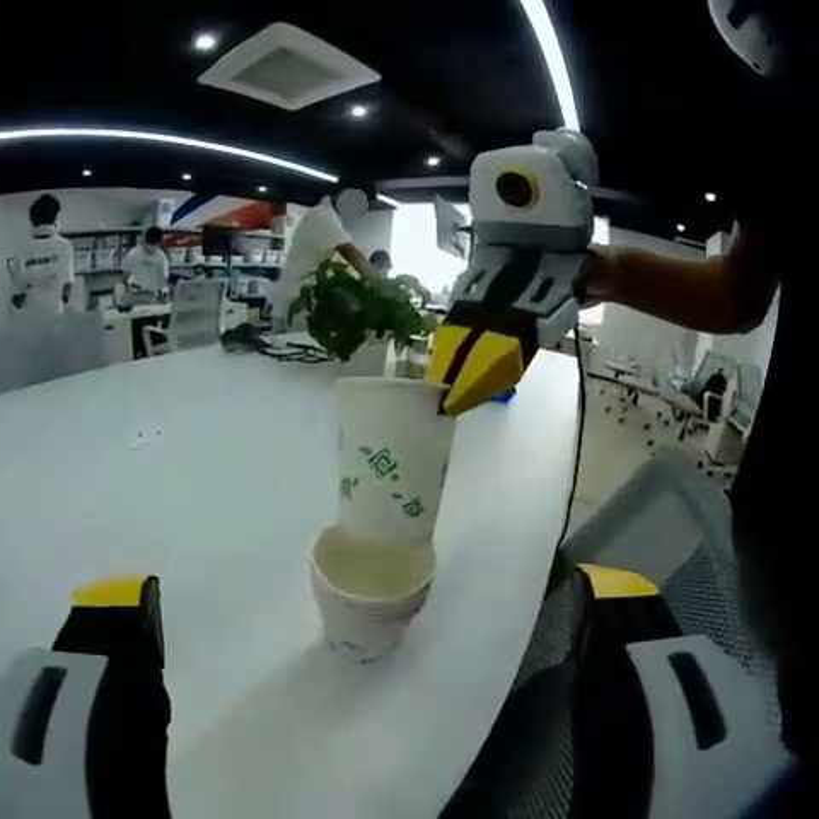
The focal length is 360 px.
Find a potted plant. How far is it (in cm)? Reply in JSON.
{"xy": [352, 311], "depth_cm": 83.1}
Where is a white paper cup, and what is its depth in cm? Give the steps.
Location: (394, 434)
Opposite edges: (340, 459), (447, 459)
Apparent size = 447 - 340 = 107 px
Real size ≈ 5.5 cm
Depth = focal length * real size / apparent size = 360 * 5.5 / 107 = 18.5 cm
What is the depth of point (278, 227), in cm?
587.3
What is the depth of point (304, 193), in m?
5.685
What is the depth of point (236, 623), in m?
0.244
